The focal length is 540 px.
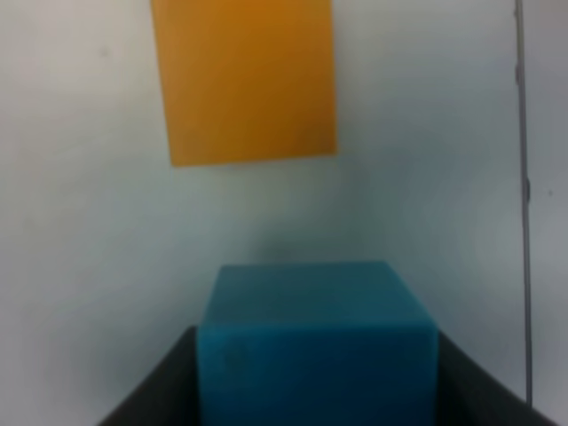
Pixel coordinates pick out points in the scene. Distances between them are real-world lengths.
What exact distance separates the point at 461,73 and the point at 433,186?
39 millimetres

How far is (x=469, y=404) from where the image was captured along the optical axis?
11.2 centimetres

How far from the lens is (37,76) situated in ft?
0.533

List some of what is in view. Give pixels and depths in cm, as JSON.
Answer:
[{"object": "blue cube", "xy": [315, 342], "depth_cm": 9.9}, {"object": "orange cube", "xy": [245, 80], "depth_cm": 13.2}]

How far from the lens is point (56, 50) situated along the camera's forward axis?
162 mm

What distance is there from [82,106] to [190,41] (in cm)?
5.5

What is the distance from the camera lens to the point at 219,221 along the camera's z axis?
0.603ft

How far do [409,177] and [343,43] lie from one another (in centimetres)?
5.1

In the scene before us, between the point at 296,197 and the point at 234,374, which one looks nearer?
the point at 234,374

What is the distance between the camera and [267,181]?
0.184 metres

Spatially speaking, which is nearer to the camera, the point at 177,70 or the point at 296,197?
the point at 177,70

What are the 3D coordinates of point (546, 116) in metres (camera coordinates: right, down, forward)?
(0.091, -0.034, 0.192)

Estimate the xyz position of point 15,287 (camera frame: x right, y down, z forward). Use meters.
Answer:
(-0.086, 0.024, 0.174)

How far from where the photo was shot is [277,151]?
13.6cm

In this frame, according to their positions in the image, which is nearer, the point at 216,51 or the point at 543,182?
the point at 216,51

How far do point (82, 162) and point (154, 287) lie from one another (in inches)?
1.86

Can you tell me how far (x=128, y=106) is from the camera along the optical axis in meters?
0.169

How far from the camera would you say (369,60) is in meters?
0.180
